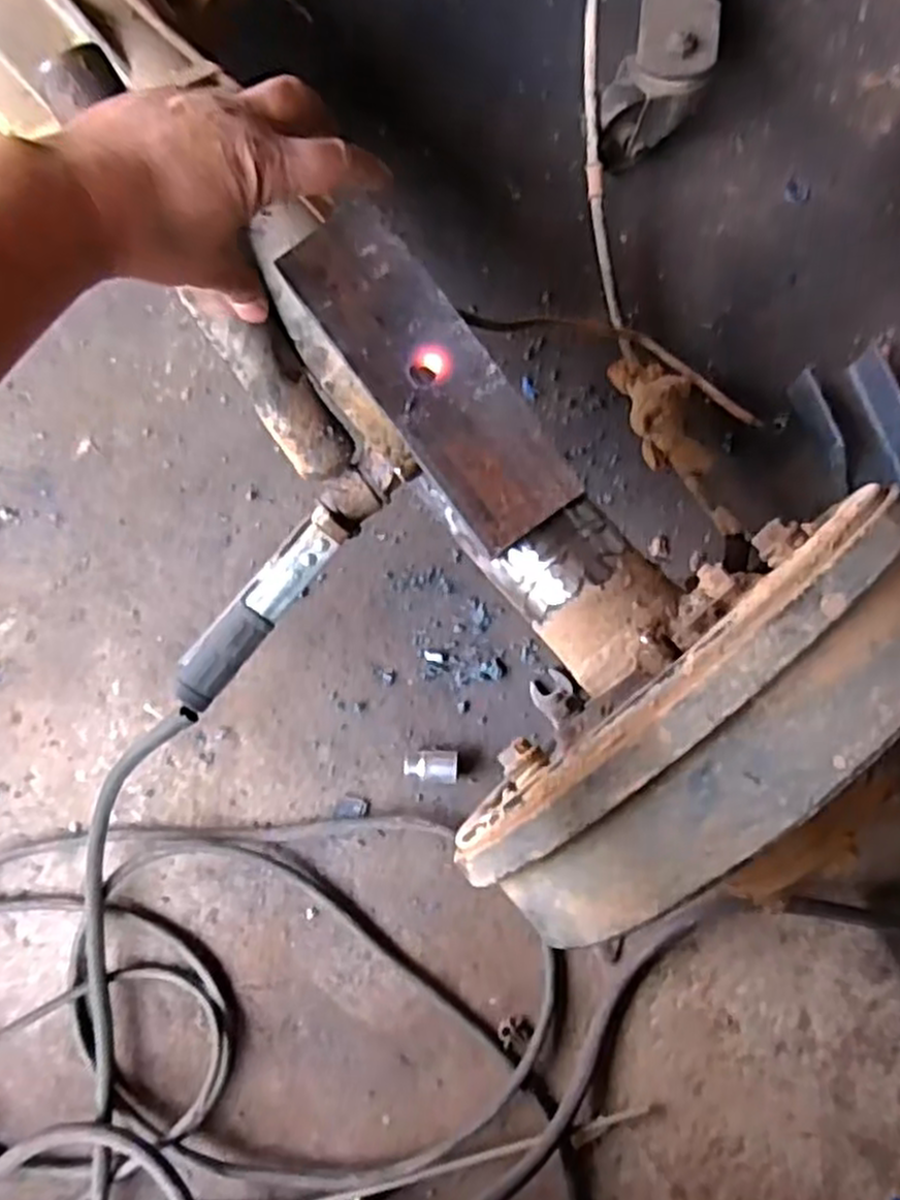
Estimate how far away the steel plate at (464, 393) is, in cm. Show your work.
Endpoints: (320, 224), (542, 525)
Real size: about 19.8 cm
Size in the image = sqrt((542 - 320)^2 + (525 - 224)^2) = 374 px
Focal length: about 810 px
Distance = focal length * real size / size in the image = 810 * 19.8 / 374 = 42.9 cm
